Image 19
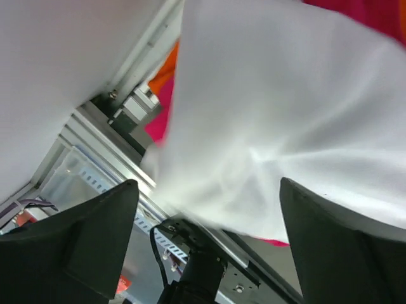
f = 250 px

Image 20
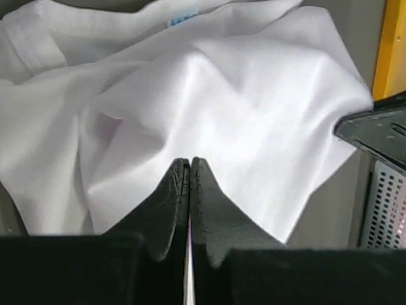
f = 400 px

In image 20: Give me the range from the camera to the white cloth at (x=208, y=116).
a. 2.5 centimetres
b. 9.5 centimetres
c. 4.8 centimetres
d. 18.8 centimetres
d
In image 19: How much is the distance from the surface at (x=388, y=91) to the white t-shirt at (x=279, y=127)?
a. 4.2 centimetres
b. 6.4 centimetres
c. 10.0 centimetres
b
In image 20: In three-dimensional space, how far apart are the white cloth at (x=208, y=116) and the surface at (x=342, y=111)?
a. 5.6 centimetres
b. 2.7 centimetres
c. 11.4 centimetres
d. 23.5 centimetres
c
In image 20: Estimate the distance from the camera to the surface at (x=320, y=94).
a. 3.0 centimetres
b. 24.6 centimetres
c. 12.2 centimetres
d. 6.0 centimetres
b
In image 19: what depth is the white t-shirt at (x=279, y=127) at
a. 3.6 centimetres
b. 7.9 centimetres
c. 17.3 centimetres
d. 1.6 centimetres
c
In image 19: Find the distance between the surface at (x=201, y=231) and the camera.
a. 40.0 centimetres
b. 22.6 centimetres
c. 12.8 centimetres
a
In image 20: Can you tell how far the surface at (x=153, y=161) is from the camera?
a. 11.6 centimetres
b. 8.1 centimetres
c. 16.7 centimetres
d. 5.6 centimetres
c
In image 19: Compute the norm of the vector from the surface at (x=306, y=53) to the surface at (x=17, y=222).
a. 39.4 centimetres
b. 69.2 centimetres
b
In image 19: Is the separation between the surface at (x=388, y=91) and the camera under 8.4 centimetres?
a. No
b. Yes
a
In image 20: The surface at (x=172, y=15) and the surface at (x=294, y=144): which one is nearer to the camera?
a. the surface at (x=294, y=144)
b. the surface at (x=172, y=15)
b
